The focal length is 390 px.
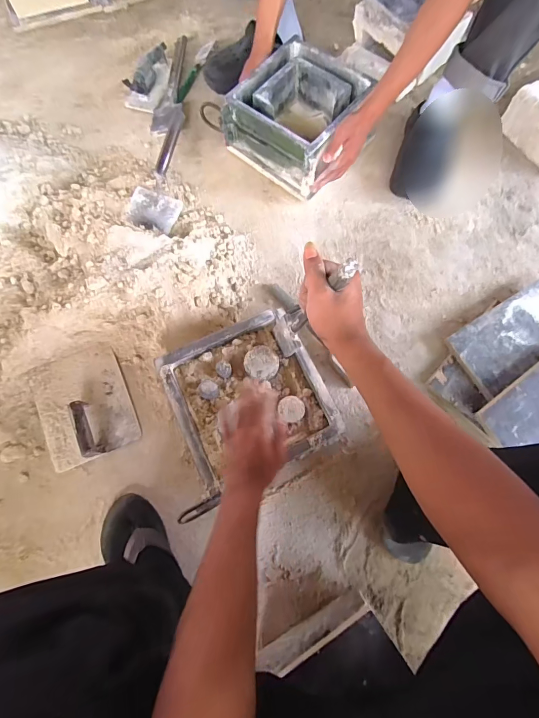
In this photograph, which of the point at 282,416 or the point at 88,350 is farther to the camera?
the point at 88,350

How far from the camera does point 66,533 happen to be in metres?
0.671

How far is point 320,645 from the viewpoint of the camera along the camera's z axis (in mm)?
490

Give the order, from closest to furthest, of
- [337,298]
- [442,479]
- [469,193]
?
[442,479] → [337,298] → [469,193]

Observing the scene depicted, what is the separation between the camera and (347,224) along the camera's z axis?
2.737 feet

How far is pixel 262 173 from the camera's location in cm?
85.4

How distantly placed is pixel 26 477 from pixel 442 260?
0.914 m

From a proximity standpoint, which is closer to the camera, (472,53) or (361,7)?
(472,53)

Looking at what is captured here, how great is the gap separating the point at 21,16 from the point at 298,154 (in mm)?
931

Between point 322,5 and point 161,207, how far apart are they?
748 mm

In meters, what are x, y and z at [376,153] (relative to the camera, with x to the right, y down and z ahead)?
(0.242, -0.466, 0.873)

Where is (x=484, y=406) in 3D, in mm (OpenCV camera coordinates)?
(391, 86, 702)

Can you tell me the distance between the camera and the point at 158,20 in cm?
103.0

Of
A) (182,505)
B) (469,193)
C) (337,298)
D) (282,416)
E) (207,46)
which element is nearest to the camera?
(337,298)

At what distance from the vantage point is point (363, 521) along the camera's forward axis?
682 millimetres

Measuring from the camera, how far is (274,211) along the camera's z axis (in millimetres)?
842

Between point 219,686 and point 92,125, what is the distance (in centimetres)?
112.4

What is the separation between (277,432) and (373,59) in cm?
93.3

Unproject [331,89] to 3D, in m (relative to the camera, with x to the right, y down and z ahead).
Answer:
(0.123, -0.540, 0.771)

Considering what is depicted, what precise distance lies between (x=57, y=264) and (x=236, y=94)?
491mm

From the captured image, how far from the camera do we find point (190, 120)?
91.6cm

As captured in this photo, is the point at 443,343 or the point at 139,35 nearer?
the point at 443,343

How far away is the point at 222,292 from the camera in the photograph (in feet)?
2.552
